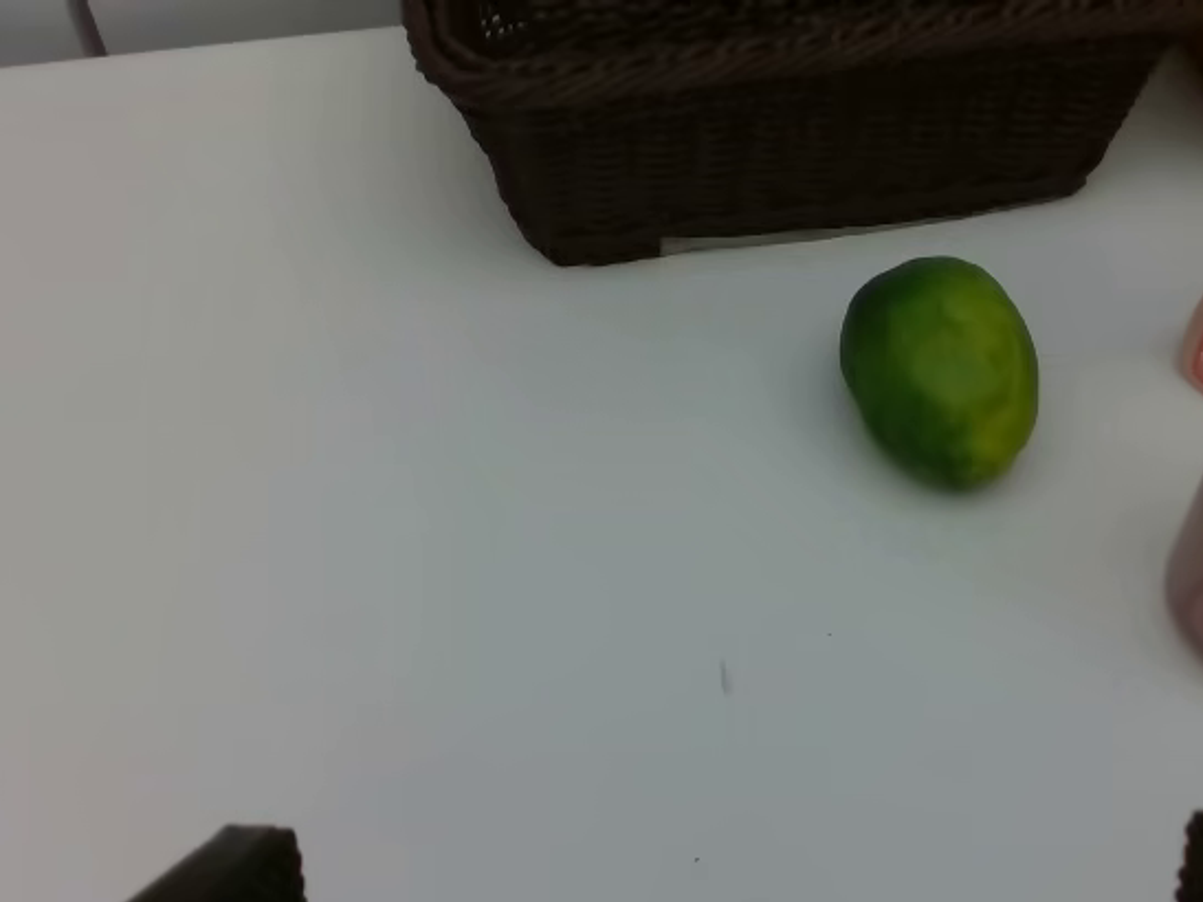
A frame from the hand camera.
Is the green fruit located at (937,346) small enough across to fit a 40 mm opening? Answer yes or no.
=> no
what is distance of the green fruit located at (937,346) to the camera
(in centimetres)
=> 44.1 cm
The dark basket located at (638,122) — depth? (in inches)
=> 18.5 in
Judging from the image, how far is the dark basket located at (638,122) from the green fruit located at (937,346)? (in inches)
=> 5.2 in
